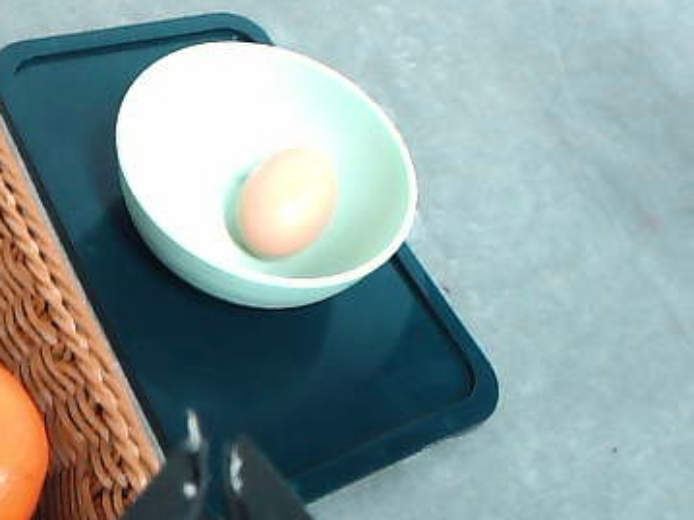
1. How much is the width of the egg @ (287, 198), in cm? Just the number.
4.4
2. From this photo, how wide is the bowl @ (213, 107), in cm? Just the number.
13.6
